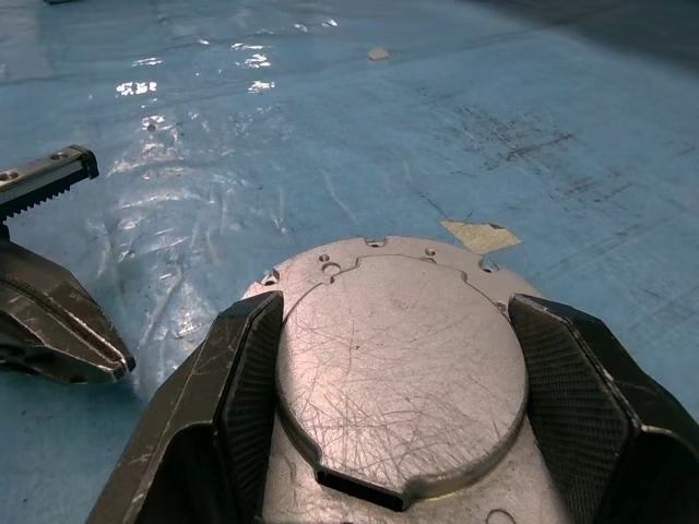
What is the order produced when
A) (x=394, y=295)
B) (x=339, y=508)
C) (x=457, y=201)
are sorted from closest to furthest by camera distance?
(x=339, y=508) → (x=394, y=295) → (x=457, y=201)

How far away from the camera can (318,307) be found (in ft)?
0.336

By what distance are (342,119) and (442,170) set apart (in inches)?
3.24

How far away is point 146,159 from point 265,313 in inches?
7.55

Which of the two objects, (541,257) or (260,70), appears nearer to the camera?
(541,257)

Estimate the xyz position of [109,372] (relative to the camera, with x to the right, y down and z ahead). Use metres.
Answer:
(-0.061, 0.029, 0.111)

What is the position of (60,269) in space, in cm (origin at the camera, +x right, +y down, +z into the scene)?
(-8.8, 0.2, 13.4)

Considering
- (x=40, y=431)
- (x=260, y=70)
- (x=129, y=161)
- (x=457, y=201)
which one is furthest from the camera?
(x=260, y=70)

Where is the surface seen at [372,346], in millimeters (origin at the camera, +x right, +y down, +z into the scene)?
(6, 18, 93)

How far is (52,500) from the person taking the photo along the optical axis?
11.5 cm

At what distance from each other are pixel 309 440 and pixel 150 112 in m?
0.276

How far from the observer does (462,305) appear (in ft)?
0.334

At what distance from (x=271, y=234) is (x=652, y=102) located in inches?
10.72

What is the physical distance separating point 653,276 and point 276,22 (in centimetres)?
39.6

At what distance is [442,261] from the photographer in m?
0.121

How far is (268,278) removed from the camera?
0.117 m

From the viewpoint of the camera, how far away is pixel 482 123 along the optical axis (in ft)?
0.874

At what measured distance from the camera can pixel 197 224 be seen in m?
0.200

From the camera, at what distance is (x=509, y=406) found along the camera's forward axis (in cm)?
8.2

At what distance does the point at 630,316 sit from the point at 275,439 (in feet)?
0.458

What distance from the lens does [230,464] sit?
0.065 m

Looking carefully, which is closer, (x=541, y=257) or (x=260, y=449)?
(x=260, y=449)

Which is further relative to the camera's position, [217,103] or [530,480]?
[217,103]
